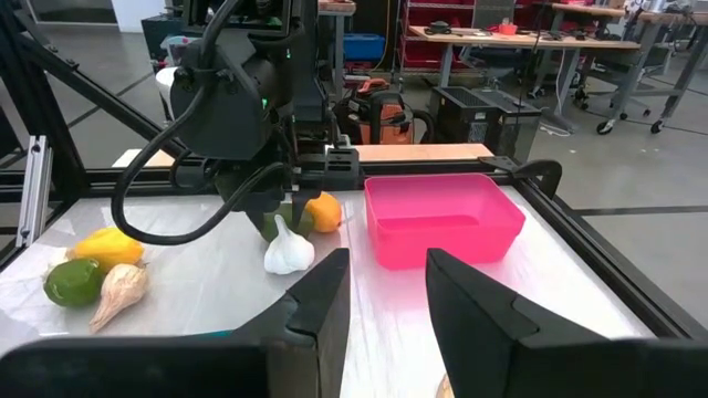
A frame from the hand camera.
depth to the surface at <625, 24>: 2.88 metres
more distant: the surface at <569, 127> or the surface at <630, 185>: the surface at <569, 127>
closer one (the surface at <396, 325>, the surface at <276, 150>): the surface at <276, 150>
